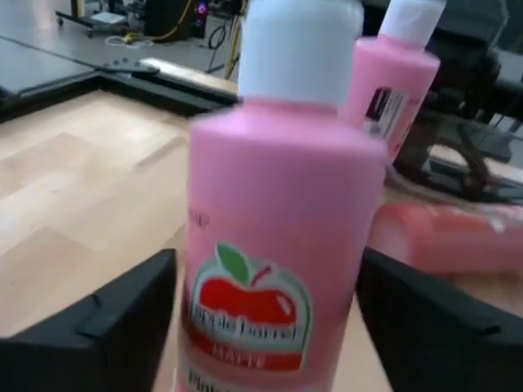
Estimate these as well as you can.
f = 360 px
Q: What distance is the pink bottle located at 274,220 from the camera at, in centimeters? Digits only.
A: 7.7
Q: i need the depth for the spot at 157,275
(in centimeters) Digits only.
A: 8.5
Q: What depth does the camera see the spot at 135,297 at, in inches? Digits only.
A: 2.8
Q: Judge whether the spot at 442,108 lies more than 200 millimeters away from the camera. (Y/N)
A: Y
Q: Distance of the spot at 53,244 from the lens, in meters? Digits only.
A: 0.212
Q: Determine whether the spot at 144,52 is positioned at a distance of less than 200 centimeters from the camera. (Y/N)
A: N
